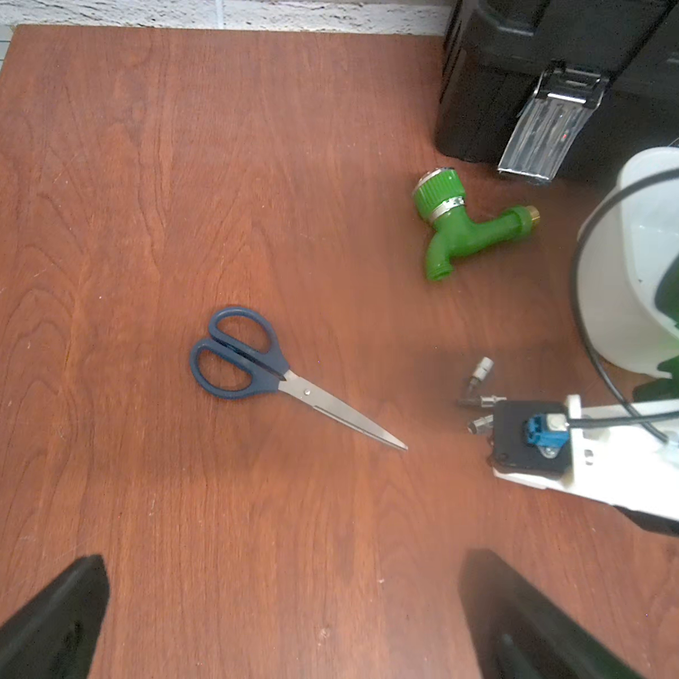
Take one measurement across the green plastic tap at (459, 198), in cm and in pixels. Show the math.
Physical size ≈ 7.0 cm
Opposite edges: (443, 167), (484, 247)
Size in pixels = √((484 - 443)² + (247 - 167)²) = 90 px
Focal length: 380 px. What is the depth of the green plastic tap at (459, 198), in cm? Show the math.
Distance = focal length · physical size / size in pixels = 380 · 7.0 / 90 = 29.6 cm
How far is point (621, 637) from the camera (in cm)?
23.7
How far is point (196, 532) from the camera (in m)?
0.248
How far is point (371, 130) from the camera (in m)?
0.377
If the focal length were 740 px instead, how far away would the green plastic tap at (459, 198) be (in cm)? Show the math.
Distance = focal length · physical size / size in pixels = 740 · 7.0 / 90 = 57.6 cm
